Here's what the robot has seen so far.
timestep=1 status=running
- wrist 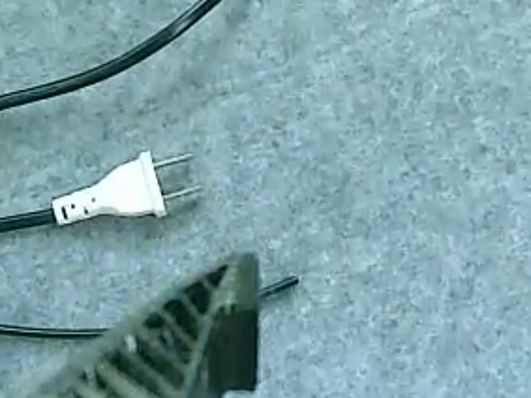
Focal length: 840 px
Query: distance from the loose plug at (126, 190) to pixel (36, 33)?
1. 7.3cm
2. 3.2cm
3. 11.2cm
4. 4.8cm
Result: 1. 7.3cm
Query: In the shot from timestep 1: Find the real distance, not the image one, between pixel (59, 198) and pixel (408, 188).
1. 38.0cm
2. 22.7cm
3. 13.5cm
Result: 3. 13.5cm
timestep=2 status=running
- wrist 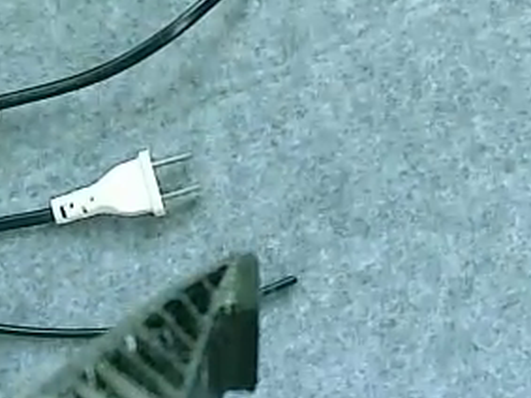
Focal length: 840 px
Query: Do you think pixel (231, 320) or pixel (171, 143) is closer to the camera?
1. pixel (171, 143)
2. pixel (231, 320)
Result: 2. pixel (231, 320)
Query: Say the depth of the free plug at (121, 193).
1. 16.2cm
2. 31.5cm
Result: 2. 31.5cm
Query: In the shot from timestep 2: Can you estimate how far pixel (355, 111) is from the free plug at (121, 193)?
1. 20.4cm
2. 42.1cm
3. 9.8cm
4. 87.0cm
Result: 3. 9.8cm
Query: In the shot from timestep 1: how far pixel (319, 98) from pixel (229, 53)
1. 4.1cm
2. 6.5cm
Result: 1. 4.1cm
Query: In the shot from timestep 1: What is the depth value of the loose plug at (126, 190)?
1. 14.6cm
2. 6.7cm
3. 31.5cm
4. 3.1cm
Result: 3. 31.5cm
